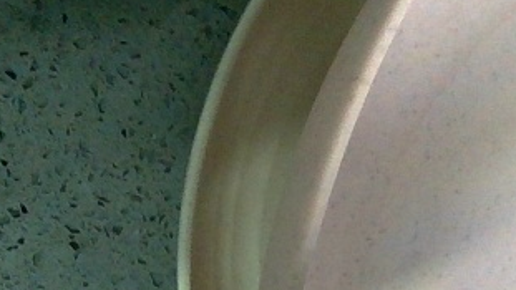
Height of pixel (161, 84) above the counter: 0 mm
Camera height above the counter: 158 mm
